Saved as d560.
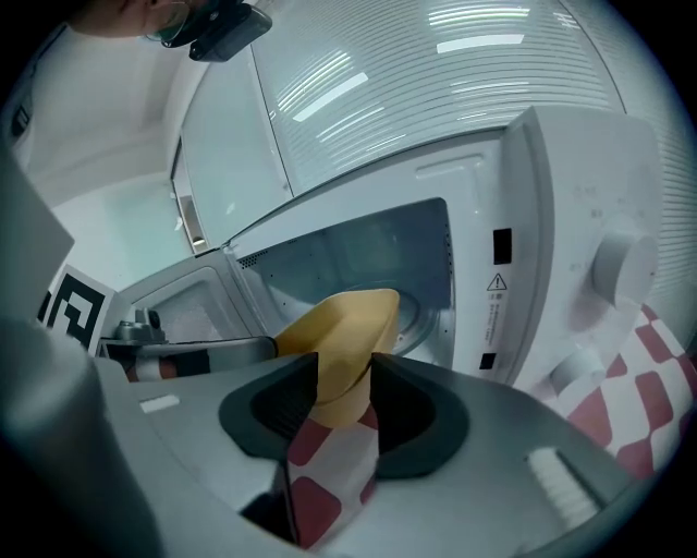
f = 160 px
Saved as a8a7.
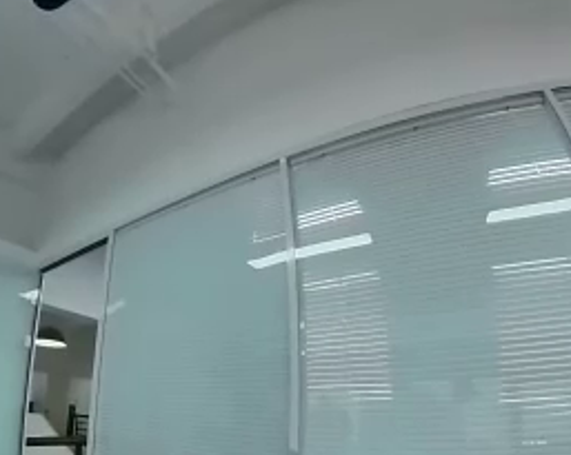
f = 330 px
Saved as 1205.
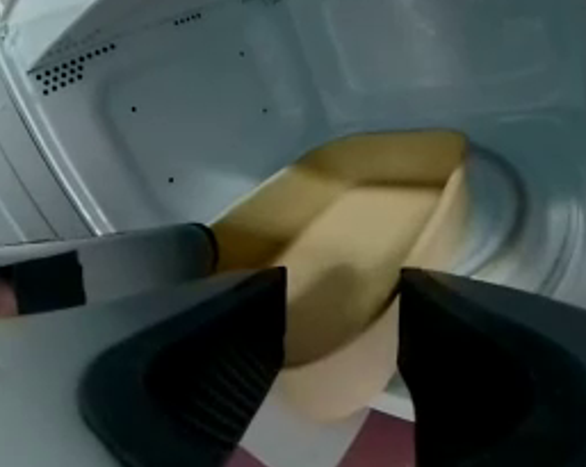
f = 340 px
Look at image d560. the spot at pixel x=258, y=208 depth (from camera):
672 mm
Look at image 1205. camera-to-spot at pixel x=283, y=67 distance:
331 mm
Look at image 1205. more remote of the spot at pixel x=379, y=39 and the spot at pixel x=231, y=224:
The spot at pixel x=379, y=39
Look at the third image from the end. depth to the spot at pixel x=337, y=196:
119 mm
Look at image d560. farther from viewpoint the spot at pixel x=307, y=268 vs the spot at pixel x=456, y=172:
The spot at pixel x=307, y=268
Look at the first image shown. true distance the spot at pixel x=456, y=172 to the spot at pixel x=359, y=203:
67 mm
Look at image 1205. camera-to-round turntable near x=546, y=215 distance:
170 mm
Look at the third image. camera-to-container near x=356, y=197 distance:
201 mm
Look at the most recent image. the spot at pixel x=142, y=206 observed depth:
254 mm
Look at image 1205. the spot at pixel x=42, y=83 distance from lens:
178 mm
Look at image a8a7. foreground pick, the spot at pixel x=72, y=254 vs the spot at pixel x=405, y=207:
The spot at pixel x=405, y=207
